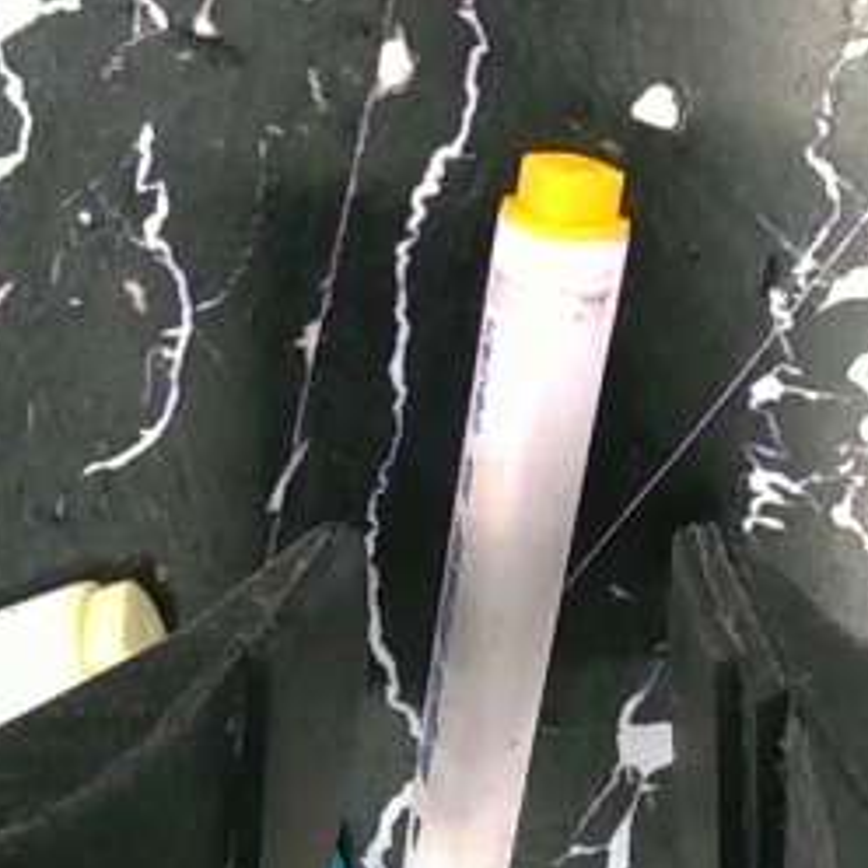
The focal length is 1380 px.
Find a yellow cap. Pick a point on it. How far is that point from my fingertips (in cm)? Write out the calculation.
Where the fingertips would meet: at (515, 550), depth ~ 14.9 cm
Yellow cap: at (568, 190), depth ~ 13.4 cm
Ahead = object depth - fingertip depth = 13.4 - 14.9 = -1.5 cm
Right of the fingertips ~ 0.6 cm
Down from the fingertips ~ -3.7 cm
Straight-line distance = sqrt(ahead**2 + right**2 + down**2) = sqrt((-1.5)**2 + 0.6**2 + (-3.7)**2) = 4.0 cm
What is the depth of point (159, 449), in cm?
15.3
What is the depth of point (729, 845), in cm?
9.7
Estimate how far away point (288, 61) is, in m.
0.14
